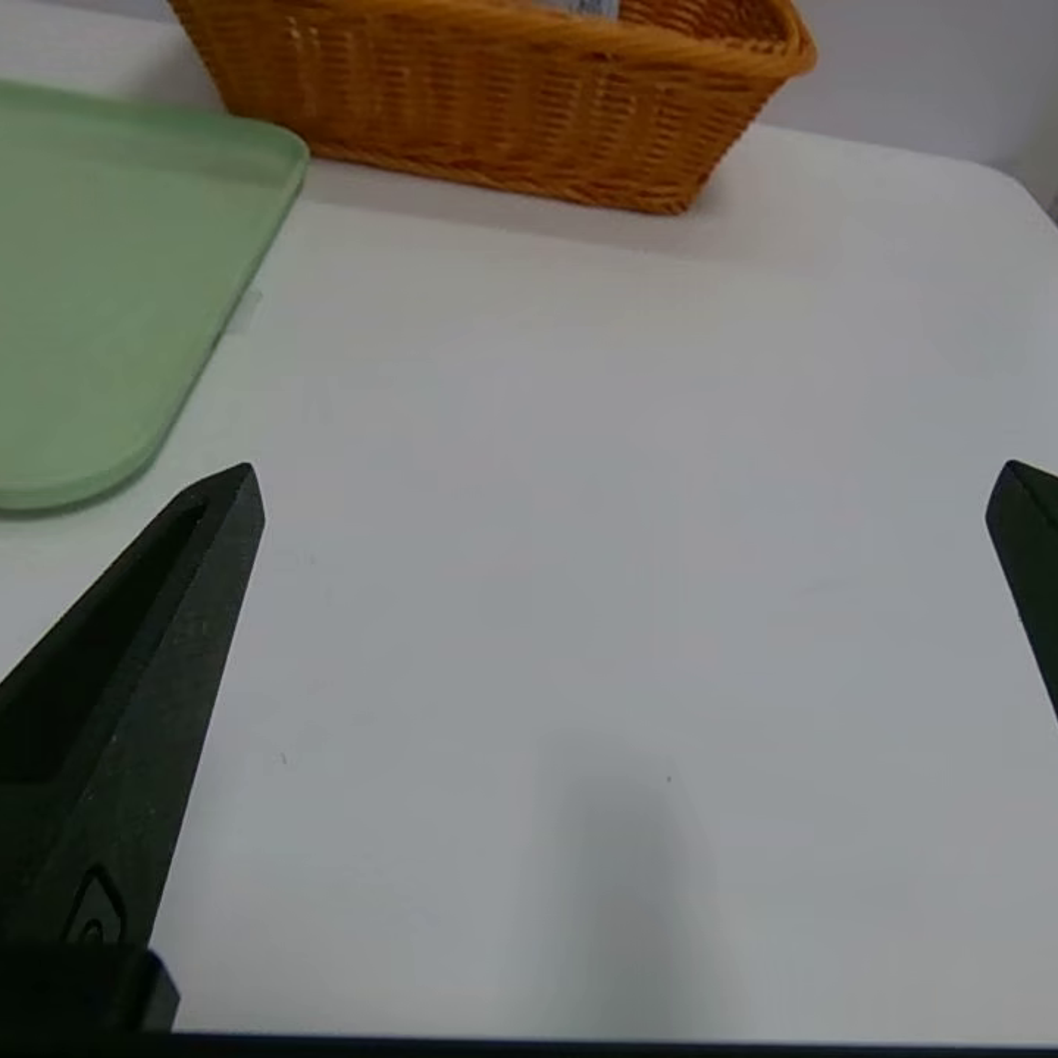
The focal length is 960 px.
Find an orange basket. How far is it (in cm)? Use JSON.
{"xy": [495, 93], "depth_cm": 41.6}
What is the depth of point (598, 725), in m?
0.234
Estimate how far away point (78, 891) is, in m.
0.075
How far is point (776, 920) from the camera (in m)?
0.202
